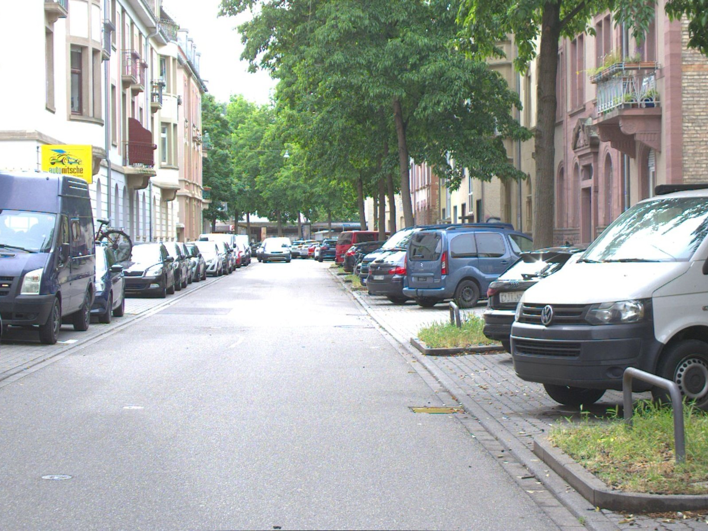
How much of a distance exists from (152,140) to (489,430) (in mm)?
49427

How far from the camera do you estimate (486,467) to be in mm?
10446

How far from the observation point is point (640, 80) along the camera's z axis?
37.5 m

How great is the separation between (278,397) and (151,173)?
45250 millimetres

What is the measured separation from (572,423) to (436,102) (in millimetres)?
33508

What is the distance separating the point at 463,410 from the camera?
14280mm

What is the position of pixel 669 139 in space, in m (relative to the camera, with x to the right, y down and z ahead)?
(7.19, -2.86, 34.68)

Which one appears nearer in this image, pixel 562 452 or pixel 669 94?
pixel 562 452

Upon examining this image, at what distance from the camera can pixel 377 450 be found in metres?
11.3

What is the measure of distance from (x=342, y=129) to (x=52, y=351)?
37.8 meters

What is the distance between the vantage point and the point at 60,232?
76.4ft

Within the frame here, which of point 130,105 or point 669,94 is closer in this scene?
point 669,94

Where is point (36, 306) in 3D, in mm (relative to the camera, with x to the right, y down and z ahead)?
(-4457, 571, 21197)

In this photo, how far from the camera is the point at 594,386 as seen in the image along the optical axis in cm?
1234

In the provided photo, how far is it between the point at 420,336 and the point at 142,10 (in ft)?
126

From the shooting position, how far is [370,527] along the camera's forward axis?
815cm

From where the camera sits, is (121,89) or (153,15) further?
(153,15)

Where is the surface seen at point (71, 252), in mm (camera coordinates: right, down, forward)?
(-4332, -202, 23190)

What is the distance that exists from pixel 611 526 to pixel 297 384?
836 centimetres

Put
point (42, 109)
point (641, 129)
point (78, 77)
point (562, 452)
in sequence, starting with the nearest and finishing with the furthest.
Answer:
point (562, 452) < point (641, 129) < point (42, 109) < point (78, 77)

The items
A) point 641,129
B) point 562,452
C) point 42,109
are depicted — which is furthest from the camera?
point 42,109

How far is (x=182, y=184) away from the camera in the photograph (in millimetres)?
74110

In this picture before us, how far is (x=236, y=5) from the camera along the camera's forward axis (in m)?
48.5
